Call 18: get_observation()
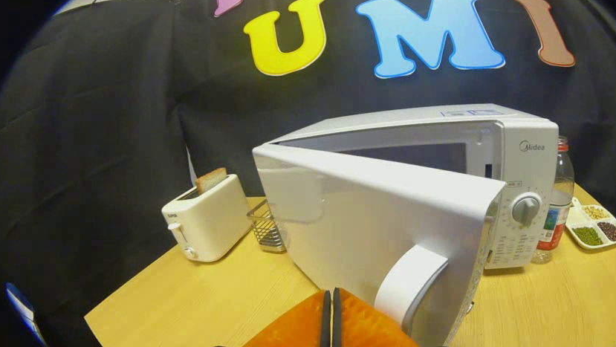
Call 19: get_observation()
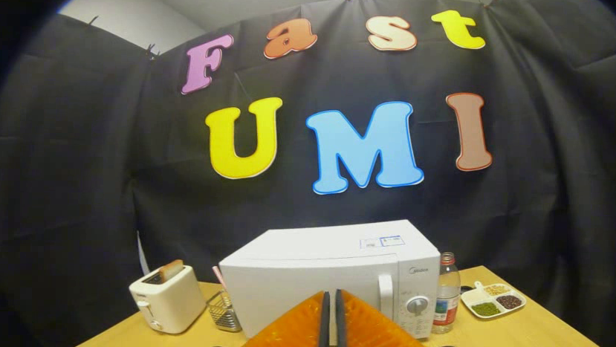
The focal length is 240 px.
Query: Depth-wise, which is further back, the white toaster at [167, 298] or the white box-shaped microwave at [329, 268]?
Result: the white toaster
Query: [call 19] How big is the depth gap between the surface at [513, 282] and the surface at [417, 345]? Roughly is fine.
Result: ~456 mm
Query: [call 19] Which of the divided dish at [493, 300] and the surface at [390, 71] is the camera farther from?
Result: the surface at [390, 71]
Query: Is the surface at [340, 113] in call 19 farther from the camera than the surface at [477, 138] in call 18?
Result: yes
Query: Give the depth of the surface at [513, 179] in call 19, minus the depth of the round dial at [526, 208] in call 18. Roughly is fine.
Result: 386 mm
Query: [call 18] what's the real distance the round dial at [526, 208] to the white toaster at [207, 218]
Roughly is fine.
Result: ~537 mm
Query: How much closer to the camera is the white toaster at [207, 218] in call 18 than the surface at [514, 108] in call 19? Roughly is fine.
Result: 96 mm
